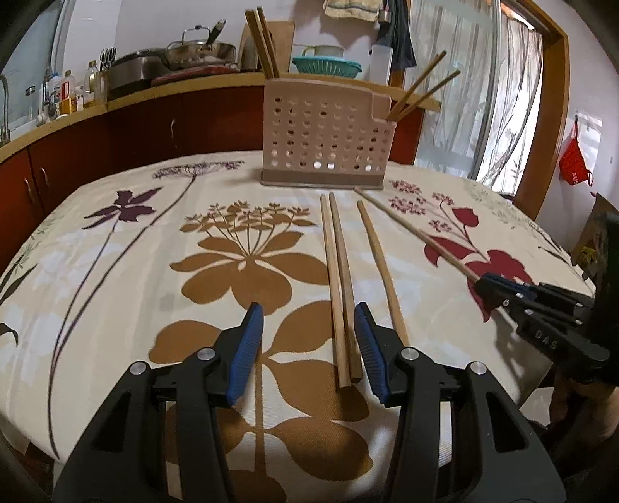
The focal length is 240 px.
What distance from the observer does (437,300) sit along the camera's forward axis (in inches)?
6.70

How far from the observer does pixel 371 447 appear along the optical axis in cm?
8.5

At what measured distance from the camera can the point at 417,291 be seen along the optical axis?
0.177 meters

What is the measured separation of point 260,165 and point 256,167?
1.3 centimetres

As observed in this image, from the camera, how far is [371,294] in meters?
0.171

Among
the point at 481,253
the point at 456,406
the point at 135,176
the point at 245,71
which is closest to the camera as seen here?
the point at 456,406

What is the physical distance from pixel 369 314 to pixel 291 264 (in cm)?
9.5

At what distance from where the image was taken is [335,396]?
0.110 meters

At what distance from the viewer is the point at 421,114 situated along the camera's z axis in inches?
22.29

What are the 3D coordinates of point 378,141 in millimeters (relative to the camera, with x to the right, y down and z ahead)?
(96, -150, 297)

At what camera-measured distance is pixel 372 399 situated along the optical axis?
0.108 metres

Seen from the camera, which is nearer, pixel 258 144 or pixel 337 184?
pixel 337 184

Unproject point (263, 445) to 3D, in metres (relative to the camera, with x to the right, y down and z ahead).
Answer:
(-0.022, 0.093, 0.084)

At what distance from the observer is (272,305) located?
15.6 centimetres

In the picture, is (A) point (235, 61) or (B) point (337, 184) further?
(A) point (235, 61)

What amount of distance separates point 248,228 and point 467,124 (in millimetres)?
1644

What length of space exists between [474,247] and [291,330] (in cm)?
24.4

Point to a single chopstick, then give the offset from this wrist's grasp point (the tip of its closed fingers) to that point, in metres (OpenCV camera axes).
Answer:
(381, 267), offset (0.062, -0.020, 0.065)
